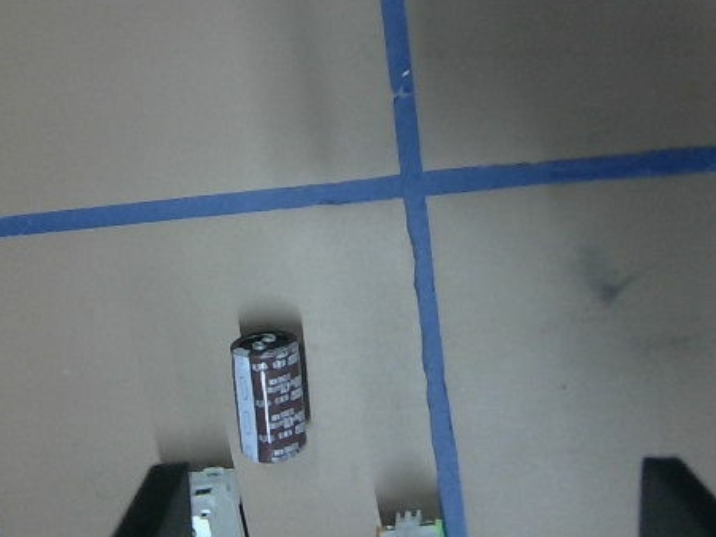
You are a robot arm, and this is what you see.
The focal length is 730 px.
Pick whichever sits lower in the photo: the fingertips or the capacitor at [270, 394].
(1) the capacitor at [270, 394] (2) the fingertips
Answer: 2
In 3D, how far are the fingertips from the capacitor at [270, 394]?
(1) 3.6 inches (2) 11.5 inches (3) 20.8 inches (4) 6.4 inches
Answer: 4
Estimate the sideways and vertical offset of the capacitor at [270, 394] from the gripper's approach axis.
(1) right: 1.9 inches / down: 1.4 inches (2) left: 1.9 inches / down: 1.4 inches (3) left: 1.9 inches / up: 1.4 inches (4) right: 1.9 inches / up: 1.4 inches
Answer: 2
